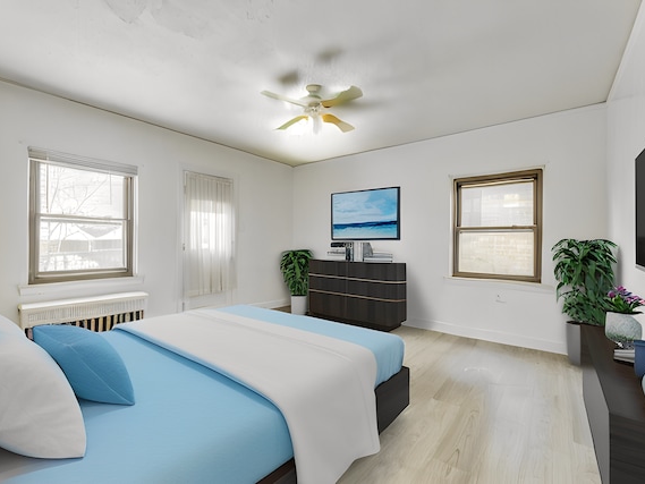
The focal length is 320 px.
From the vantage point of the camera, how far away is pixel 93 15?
1963 mm

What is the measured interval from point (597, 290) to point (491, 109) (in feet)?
6.79

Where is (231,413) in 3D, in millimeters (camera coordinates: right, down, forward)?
(-351, 659, 1218)

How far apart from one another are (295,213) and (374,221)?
168cm

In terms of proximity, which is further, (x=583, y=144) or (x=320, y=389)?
(x=583, y=144)

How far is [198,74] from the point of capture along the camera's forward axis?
2.68 metres

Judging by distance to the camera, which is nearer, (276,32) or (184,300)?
(276,32)

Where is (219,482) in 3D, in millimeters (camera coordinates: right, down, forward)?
(-336, 778, 1023)

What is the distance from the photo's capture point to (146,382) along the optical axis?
1.45 m

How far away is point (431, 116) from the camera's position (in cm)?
367

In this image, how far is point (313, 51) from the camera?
241cm

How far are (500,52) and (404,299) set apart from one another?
9.61ft

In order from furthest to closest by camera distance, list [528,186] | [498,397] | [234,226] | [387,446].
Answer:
[234,226] → [528,186] → [498,397] → [387,446]

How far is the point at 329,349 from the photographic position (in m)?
1.84

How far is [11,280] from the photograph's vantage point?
113 inches

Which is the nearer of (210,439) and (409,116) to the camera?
(210,439)

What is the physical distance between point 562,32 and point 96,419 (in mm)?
3422

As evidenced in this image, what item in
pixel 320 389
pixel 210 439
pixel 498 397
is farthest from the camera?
pixel 498 397

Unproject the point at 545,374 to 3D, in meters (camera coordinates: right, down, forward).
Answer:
(2.01, 1.20, 3.01)

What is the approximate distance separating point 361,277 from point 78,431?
3.84 meters

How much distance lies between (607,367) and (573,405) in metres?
0.95

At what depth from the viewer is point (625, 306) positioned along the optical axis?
6.61 ft

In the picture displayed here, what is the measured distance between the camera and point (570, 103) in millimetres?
3386
